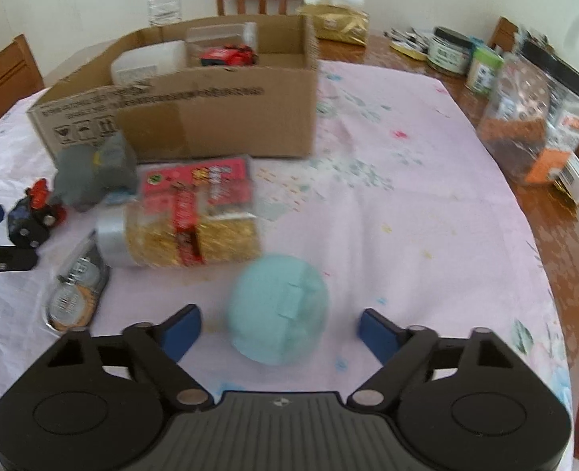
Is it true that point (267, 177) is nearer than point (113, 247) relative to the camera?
No

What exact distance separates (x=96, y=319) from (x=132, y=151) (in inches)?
5.00

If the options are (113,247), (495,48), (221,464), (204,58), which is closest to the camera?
(221,464)

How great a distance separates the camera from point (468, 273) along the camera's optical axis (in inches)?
6.95

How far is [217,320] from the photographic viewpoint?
154mm

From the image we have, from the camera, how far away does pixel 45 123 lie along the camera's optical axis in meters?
0.178

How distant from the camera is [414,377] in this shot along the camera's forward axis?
64 mm

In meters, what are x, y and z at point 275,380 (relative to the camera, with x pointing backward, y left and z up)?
(-0.136, 0.007, -0.072)

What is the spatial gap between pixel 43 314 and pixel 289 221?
0.180 m

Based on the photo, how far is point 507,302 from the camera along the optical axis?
0.534 ft

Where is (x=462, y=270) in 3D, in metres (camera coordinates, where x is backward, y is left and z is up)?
(-0.178, -0.119, -0.023)

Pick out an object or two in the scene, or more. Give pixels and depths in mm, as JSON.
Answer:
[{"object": "teal earbud case", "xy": [277, 313], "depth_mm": 126}]

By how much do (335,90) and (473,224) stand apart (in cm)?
21.7

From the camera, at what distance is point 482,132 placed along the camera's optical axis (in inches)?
10.89

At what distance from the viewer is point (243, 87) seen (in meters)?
0.175

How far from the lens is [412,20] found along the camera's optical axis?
39.36 inches

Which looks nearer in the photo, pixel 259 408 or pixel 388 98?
pixel 259 408

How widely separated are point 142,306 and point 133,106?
14.1 cm
